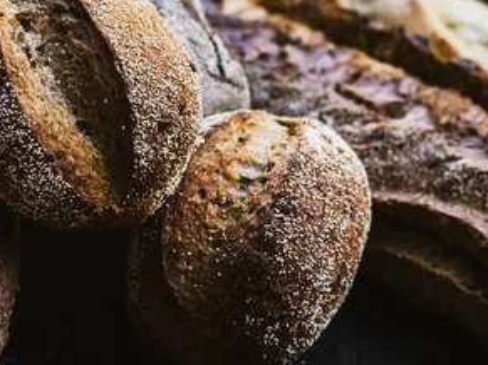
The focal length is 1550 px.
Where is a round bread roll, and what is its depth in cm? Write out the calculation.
Position in the image: (250, 246)
Edge pixels: (176, 360), (324, 126)
Apparent size = sqrt((324 - 176)^2 + (360 - 126)^2) = 277 px
True size: about 9.0 cm
Distance = focal length * true size / apparent size = 1550 * 9.0 / 277 = 50.4 cm
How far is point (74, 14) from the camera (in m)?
0.48
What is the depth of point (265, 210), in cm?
49.3
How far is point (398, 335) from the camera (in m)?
0.56
